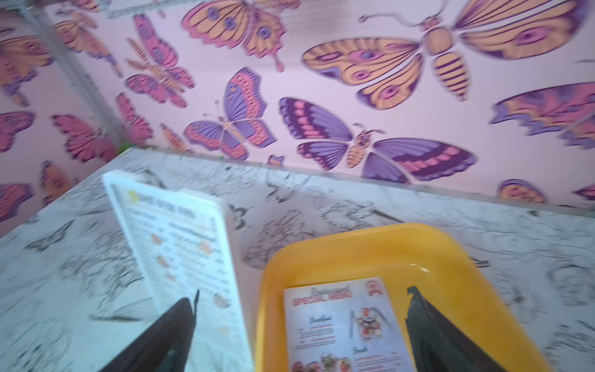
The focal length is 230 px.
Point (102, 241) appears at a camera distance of 46.9cm.
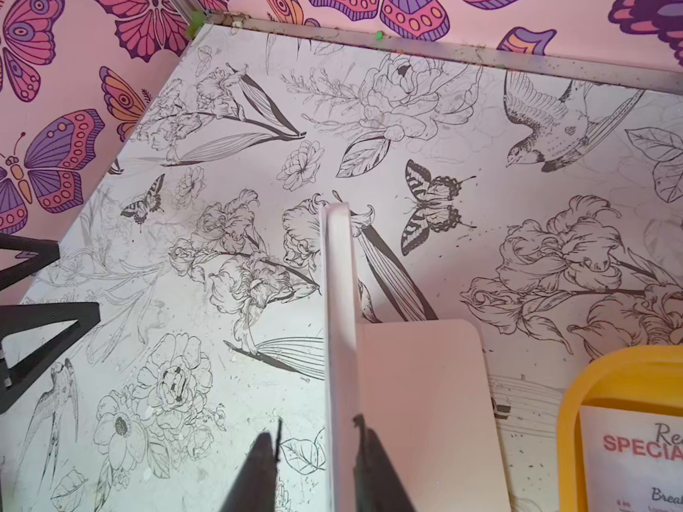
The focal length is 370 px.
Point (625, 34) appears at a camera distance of 33.6cm.
